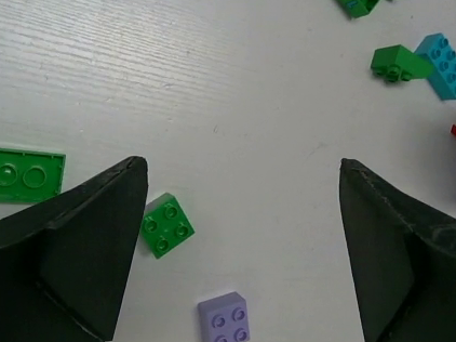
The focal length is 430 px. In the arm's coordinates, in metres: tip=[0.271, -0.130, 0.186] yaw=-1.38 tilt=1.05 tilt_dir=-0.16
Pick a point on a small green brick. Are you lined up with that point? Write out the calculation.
Small green brick: at (168, 225)
Where the gripper would land, going straight down: (125, 158)
Gap right in the image ≈ 0.026 m
Gap up in the image ≈ -0.046 m
Image right, in the arm's axes = (cos(yaw), sin(yaw)) = (cos(-1.38), sin(-1.38)) = (0.190, -0.982)
Image up, in the arm's axes = (-sin(yaw), cos(yaw)) = (0.982, 0.190)
Move = gap right · image right + gap up · image up = 0.026 · (0.190, -0.982) + (-0.046) · (0.982, 0.190) = (-0.040, -0.034) m
Target = tip + move = (0.271, -0.130) + (-0.040, -0.034) = (0.231, -0.164) m
Distance to move = √((-0.040)² + (-0.034)²) = 0.052 m
Lined up (within 0.02 m)? 0.052 ≥ 0.02, so no
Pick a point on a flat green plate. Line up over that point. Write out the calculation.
Flat green plate: at (1, 174)
Where the gripper would land, going straight down: (125, 158)
Gap right in the image ≈ -0.075 m
Gap up in the image ≈ -0.009 m
Image right, in the arm's axes = (cos(yaw), sin(yaw)) = (cos(-1.38), sin(-1.38)) = (0.190, -0.982)
Image up, in the arm's axes = (-sin(yaw), cos(yaw)) = (0.982, 0.190)
Move = gap right · image right + gap up · image up = -0.075 · (0.190, -0.982) + (-0.009) · (0.982, 0.190) = (-0.023, 0.072) m
Target = tip + move = (0.271, -0.130) + (-0.023, 0.072) = (0.248, -0.058) m
Distance to move = √((-0.023)² + 0.072²) = 0.076 m
Already lined up (within 0.02 m)? 0.076 ≥ 0.02, so no
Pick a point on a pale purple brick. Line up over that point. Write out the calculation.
Pale purple brick: at (224, 321)
Where the gripper would land, going straight down: (125, 158)
Gap right in the image ≈ 0.069 m
Gap up in the image ≈ -0.119 m
Image right, in the arm's axes = (cos(yaw), sin(yaw)) = (cos(-1.38), sin(-1.38)) = (0.190, -0.982)
Image up, in the arm's axes = (-sin(yaw), cos(yaw)) = (0.982, 0.190)
Move = gap right · image right + gap up · image up = 0.069 · (0.190, -0.982) + (-0.119) · (0.982, 0.190) = (-0.104, -0.090) m
Target = tip + move = (0.271, -0.130) + (-0.104, -0.090) = (0.167, -0.220) m
Distance to move = √((-0.104)² + (-0.090)²) = 0.138 m
Already lined up (within 0.02 m)? 0.138 ≥ 0.02, so no
